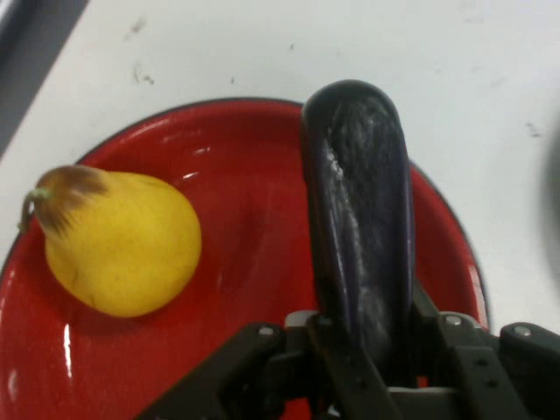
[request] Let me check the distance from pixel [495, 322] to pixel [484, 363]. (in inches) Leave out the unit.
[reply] 7.4
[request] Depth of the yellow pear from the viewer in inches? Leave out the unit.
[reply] 10.1
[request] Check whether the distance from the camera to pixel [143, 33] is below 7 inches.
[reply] No.
